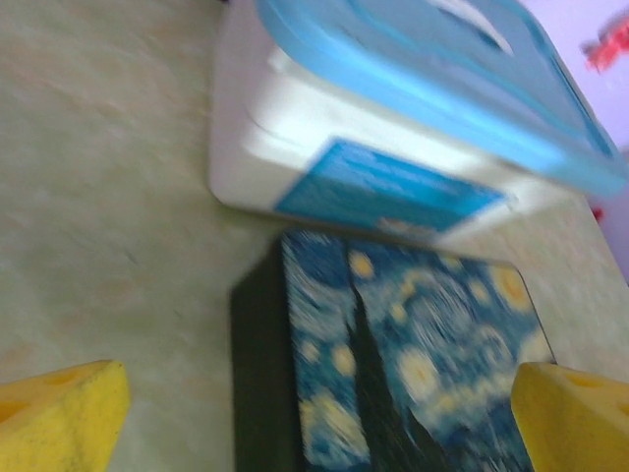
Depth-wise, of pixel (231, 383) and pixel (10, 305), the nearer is pixel (10, 305).
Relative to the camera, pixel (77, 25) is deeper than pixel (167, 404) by 9.4 centimeters.
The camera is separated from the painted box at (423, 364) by 23.5 centimeters.
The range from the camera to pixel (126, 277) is 25.2 centimeters.
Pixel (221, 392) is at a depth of 25.0 centimeters.
